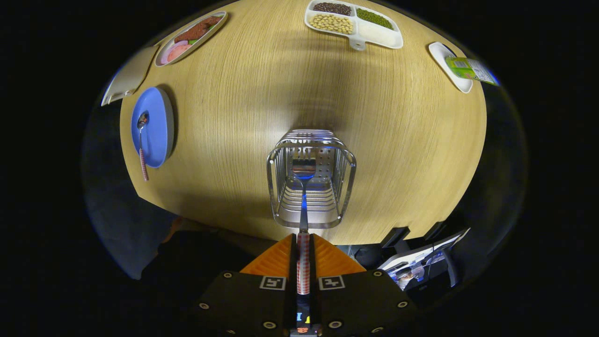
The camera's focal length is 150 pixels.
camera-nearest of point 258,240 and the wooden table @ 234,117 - The wooden table @ 234,117
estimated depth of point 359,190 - 251mm
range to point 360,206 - 271mm
